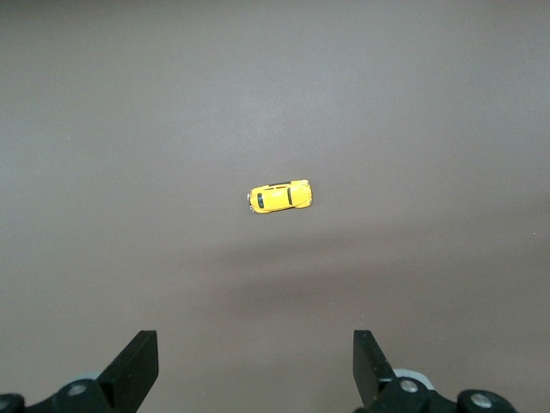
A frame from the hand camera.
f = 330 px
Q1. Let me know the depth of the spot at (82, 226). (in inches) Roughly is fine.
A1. 24 in

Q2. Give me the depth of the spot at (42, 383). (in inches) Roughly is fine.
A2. 25 in

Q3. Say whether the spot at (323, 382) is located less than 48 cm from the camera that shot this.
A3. no

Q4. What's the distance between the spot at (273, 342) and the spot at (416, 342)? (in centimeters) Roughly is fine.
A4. 27 cm

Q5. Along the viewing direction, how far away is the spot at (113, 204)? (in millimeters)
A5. 593 mm

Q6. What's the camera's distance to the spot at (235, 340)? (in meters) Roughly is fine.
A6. 0.63 m

